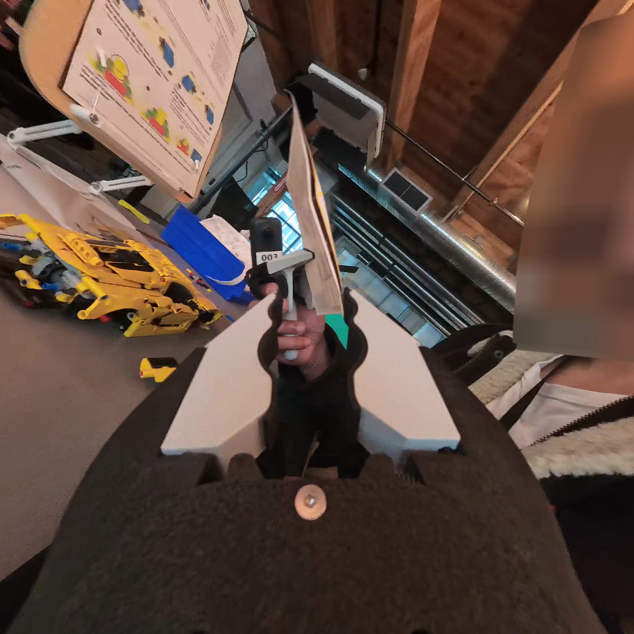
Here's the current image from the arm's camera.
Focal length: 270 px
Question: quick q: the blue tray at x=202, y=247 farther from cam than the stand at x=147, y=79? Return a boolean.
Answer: true

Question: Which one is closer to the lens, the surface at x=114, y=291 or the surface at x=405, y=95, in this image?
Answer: the surface at x=114, y=291

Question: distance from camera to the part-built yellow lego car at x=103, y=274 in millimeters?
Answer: approx. 238 mm

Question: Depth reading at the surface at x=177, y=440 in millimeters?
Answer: approx. 64 mm

